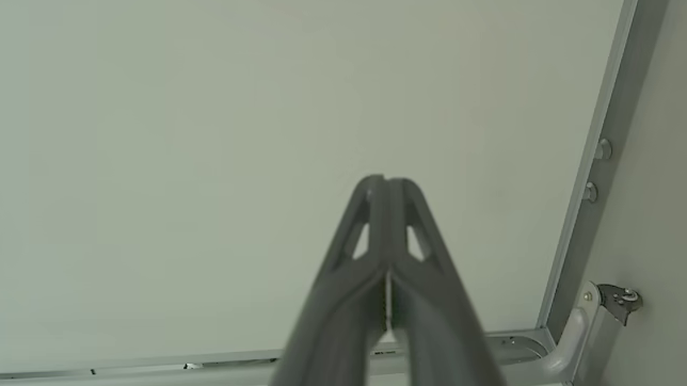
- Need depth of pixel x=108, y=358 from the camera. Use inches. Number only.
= 40.0
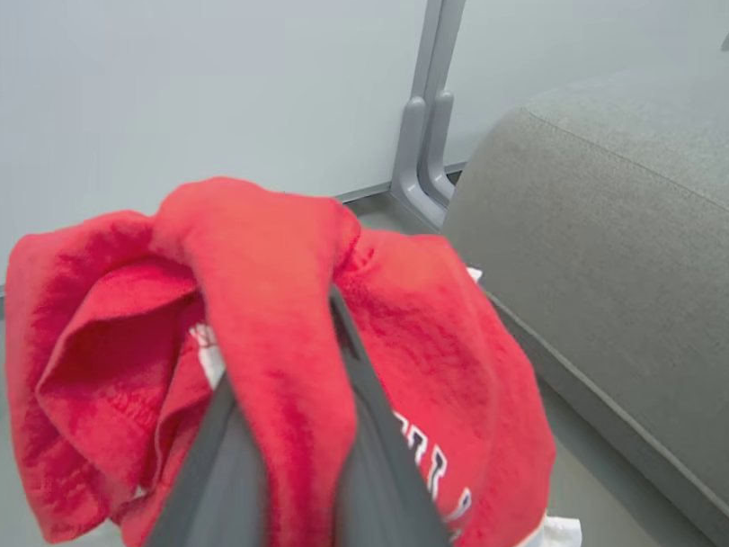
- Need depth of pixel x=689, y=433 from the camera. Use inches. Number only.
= 17.4
